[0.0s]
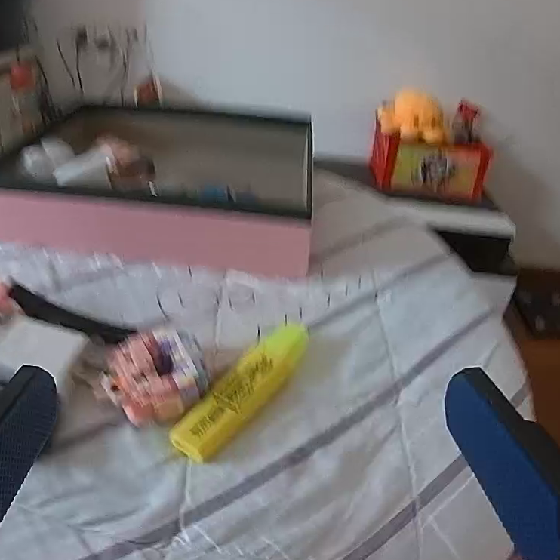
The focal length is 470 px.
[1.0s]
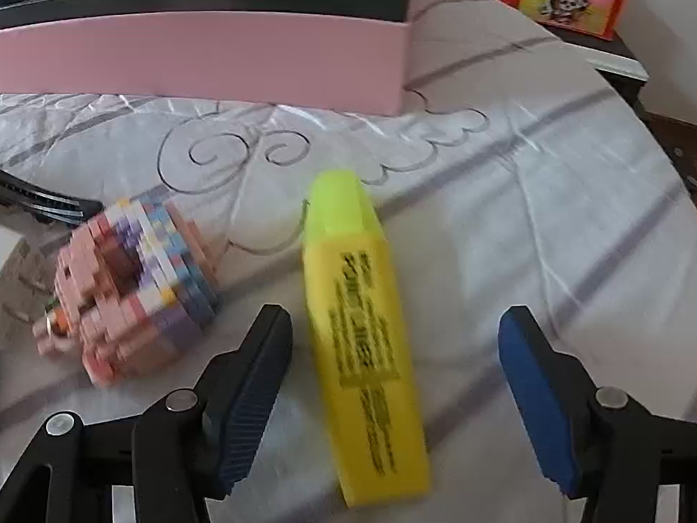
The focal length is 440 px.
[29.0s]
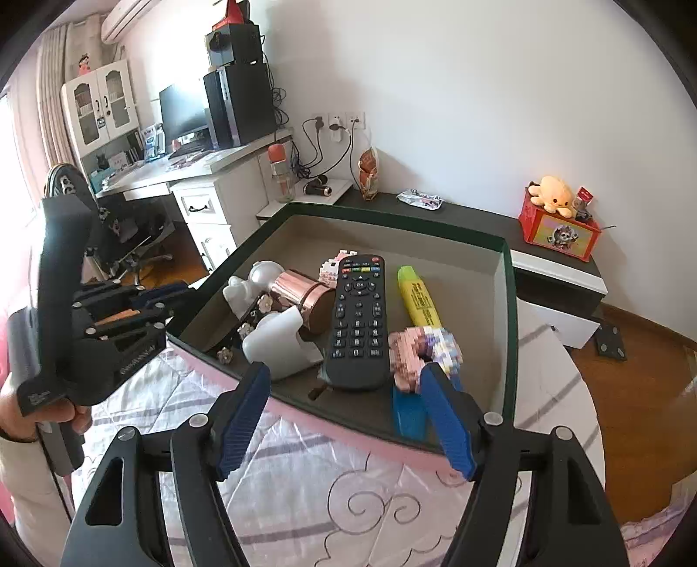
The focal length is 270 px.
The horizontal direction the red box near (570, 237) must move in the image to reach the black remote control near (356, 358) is left.
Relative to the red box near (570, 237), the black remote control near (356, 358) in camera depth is closer.
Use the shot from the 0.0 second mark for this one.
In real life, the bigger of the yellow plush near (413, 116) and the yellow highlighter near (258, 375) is the yellow plush.
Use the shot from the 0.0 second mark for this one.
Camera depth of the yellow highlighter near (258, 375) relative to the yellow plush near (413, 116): closer.
